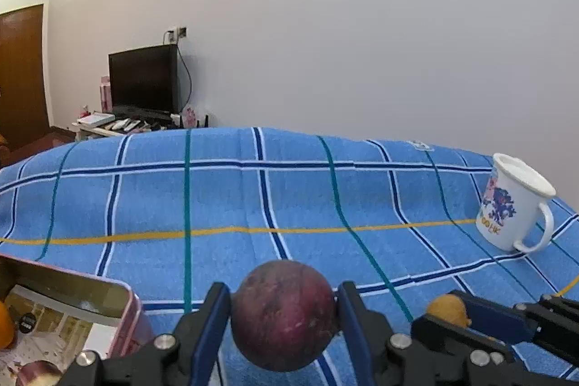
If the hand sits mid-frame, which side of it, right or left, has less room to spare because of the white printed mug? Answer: right
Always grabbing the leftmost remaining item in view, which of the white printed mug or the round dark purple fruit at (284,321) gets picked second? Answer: the white printed mug
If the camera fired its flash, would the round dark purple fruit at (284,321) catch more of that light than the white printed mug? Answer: yes
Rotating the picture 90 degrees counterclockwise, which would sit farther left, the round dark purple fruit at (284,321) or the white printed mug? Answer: the white printed mug
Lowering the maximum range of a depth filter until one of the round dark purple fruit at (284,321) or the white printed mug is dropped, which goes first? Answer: the white printed mug
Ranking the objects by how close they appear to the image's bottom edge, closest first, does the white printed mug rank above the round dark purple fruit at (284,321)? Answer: no
